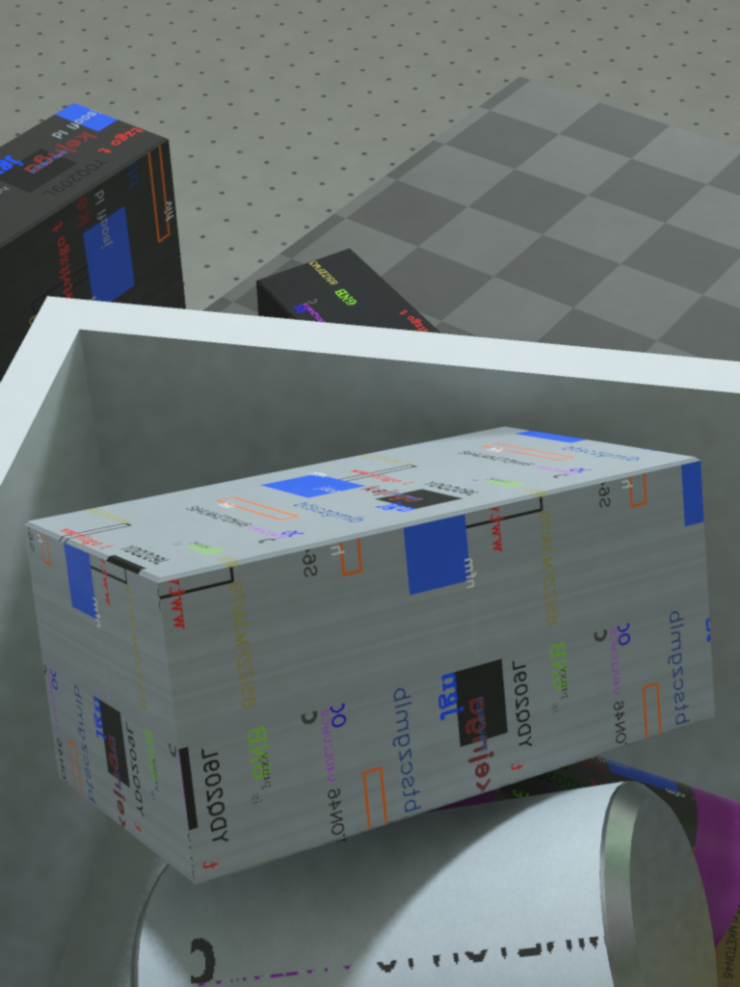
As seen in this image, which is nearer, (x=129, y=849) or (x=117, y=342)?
(x=117, y=342)

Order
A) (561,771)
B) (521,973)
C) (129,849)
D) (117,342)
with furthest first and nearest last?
(129,849), (117,342), (561,771), (521,973)

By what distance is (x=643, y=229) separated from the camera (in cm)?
79.0

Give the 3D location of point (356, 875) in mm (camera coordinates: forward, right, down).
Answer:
(368, -3, 84)

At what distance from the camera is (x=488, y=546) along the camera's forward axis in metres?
0.348

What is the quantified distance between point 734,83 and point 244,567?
2.149m

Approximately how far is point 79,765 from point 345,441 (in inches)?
5.08

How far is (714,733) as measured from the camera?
514mm

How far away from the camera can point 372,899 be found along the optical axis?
1.187 ft

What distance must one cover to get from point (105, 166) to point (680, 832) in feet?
0.893

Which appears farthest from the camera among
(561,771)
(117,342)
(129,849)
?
(129,849)

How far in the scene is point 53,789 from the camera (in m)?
0.471

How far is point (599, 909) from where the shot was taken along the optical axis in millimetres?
336

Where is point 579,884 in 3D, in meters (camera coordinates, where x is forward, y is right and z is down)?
(0.341, 0.043, 0.080)

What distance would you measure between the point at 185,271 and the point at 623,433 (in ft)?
5.236

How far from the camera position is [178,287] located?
0.567 m

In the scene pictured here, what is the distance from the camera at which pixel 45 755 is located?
1.510ft

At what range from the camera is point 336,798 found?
33.7 cm

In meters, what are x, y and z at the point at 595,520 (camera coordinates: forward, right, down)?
(0.361, 0.049, 0.006)

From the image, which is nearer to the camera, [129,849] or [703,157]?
[129,849]

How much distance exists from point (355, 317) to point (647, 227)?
187 millimetres

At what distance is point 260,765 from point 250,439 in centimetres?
15.5
